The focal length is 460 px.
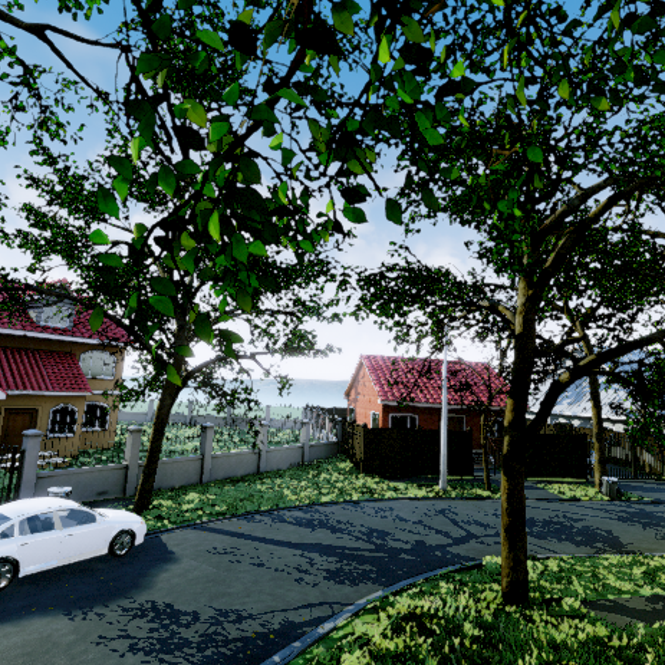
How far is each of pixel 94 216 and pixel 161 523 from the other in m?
10.6

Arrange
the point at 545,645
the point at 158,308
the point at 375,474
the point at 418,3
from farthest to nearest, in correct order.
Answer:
the point at 375,474
the point at 545,645
the point at 418,3
the point at 158,308

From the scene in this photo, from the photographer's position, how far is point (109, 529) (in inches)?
451

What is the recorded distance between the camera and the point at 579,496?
892 inches

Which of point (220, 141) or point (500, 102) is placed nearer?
point (220, 141)

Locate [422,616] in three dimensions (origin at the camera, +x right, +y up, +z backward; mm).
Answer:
(1754, -5552, -9190)

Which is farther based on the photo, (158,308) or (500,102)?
(500,102)

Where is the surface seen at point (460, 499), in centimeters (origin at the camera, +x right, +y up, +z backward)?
(563, -735, -2070)

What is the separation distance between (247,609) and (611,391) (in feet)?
124

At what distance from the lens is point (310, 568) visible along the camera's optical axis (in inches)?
461

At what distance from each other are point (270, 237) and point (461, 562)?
13.2 metres

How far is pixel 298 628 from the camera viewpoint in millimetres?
8809

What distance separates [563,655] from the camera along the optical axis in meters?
7.97

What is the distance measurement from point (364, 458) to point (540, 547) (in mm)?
10817

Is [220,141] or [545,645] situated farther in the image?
[545,645]

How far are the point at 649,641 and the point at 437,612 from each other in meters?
3.71

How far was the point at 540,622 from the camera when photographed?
31.7ft

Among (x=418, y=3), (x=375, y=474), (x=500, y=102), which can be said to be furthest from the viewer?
(x=375, y=474)

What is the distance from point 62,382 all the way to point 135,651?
62.9ft

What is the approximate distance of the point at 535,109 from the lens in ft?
25.2

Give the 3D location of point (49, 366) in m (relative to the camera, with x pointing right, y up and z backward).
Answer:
(-14.84, -1.78, -23.79)

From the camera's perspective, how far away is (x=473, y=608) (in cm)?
926

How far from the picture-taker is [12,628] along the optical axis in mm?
8126
